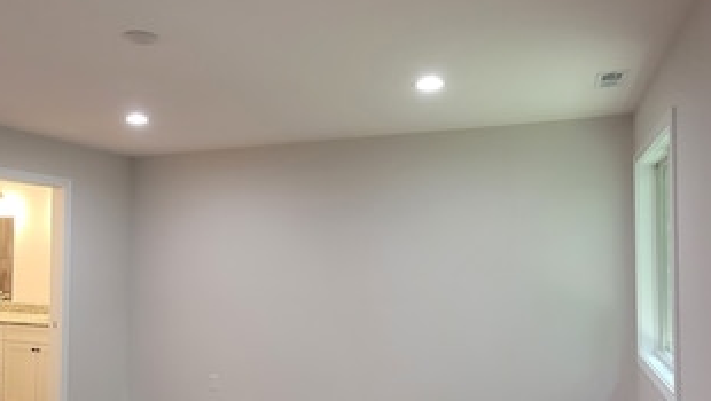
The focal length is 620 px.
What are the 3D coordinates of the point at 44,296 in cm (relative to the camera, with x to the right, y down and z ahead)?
(-294, 91, 544)

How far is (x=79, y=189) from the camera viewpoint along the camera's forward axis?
4.85 m

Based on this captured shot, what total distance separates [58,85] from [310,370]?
284 cm

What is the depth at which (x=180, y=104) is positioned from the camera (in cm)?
364

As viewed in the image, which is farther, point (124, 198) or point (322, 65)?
point (124, 198)

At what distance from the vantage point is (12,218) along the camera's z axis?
5631 millimetres

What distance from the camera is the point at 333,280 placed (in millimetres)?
4822

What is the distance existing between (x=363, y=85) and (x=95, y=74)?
4.56ft

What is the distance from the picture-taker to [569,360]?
167 inches

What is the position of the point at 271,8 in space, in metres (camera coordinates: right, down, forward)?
(-0.33, -0.71, 2.32)

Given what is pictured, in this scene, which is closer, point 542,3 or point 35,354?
point 542,3

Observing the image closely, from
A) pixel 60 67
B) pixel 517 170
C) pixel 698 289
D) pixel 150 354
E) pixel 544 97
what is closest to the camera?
pixel 698 289

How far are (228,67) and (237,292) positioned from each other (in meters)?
2.56

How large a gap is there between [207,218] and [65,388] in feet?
5.92

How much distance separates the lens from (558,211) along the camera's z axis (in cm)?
434

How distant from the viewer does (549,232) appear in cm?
435

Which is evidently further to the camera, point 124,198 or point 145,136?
point 124,198

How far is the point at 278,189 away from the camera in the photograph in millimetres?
5029

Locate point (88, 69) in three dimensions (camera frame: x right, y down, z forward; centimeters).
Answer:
(-132, -64, 294)

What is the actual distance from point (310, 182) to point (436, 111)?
4.36 ft

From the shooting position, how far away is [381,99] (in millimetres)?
3691

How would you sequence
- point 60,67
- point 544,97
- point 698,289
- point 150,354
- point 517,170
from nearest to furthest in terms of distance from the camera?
1. point 698,289
2. point 60,67
3. point 544,97
4. point 517,170
5. point 150,354

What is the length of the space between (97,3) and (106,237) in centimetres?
335
